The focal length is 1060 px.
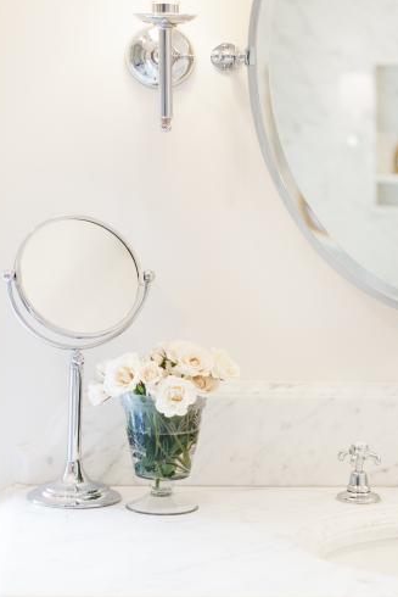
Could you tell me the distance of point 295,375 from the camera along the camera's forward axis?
1.65m

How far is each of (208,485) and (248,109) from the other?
22.9 inches

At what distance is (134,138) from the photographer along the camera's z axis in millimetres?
1632

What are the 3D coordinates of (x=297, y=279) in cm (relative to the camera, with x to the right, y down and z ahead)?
(15, -3, 165)

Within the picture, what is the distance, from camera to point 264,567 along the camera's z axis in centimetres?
120

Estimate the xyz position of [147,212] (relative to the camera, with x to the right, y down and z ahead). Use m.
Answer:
(-0.08, -0.13, 1.63)

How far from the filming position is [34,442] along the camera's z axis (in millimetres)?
1609

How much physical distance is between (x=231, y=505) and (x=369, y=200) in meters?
0.51

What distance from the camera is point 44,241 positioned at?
5.14 ft

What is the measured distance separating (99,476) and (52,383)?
6.3 inches

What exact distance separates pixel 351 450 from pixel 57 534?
0.46 m

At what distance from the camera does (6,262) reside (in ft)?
5.28

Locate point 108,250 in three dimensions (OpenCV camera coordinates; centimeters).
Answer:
(-13, -7, 159)

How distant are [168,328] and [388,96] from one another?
0.49 metres

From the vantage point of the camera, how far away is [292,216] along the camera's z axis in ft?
5.35

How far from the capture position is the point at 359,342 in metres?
1.66

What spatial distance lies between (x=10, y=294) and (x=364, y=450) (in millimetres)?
556

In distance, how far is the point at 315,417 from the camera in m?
1.63
